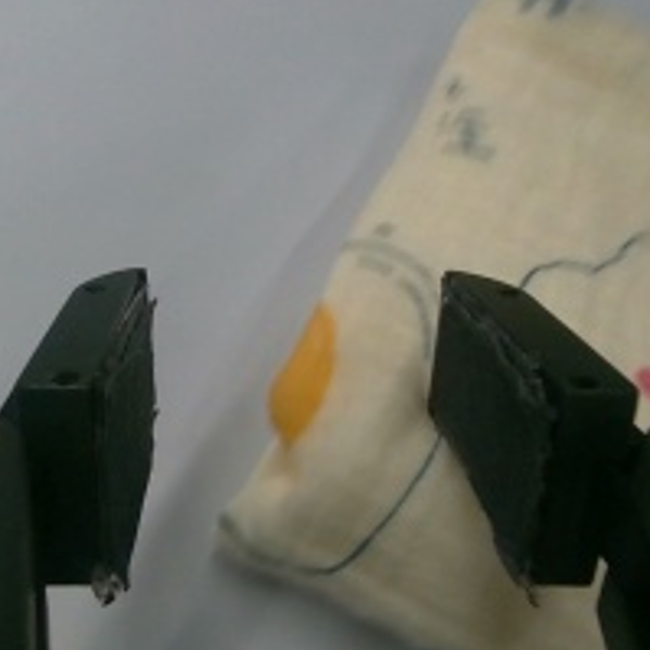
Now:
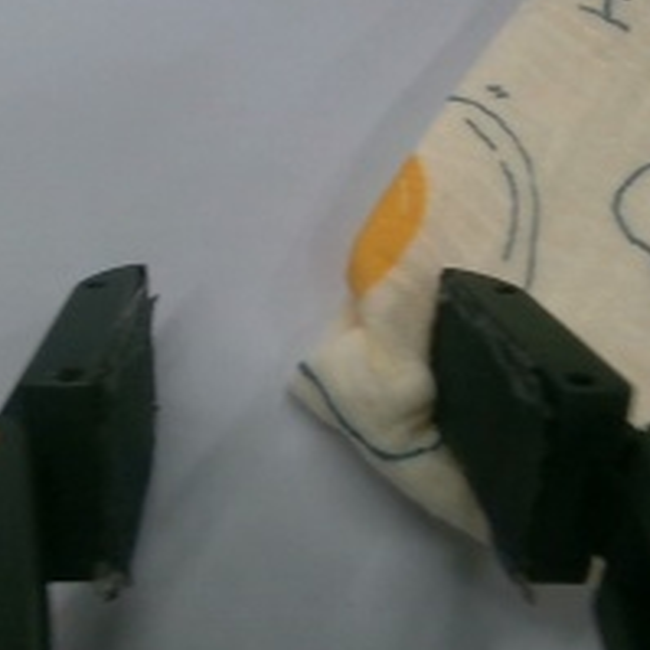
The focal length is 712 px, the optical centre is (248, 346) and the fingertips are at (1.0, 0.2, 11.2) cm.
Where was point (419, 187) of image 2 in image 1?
[329, 327]
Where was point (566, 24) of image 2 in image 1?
[439, 160]
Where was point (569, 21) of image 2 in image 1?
[441, 157]
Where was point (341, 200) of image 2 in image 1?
[250, 361]
